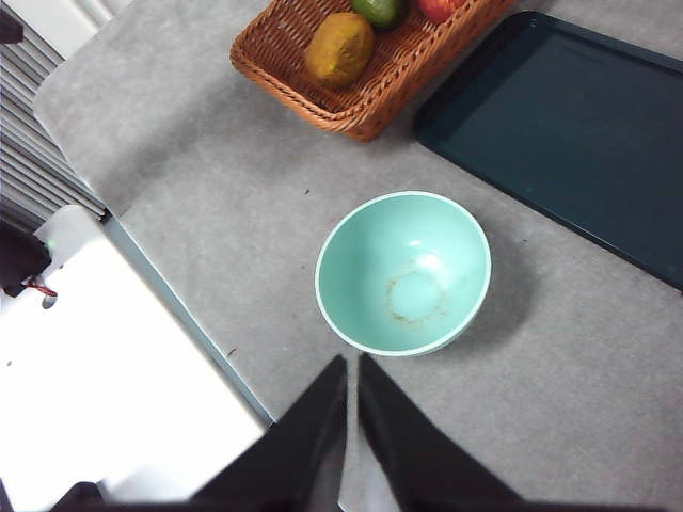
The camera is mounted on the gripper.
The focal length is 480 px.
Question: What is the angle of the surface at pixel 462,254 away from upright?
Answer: 31°

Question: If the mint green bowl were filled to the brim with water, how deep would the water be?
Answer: 5.5 cm

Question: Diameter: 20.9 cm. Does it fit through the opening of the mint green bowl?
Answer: no

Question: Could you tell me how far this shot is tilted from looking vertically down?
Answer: 33°

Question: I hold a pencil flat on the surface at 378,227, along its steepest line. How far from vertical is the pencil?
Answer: 16°

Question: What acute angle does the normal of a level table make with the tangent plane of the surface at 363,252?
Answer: 24°

